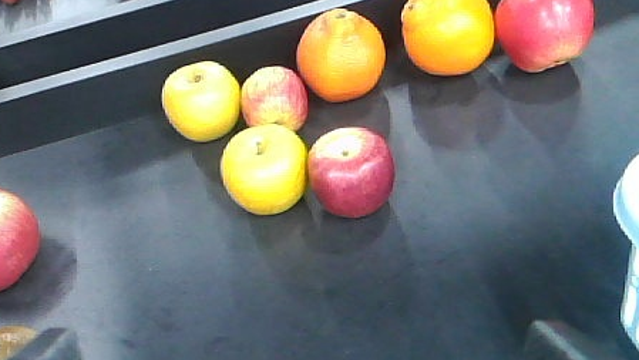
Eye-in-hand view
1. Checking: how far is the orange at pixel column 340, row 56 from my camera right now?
27.8 inches
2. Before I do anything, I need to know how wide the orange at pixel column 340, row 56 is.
3.6 inches
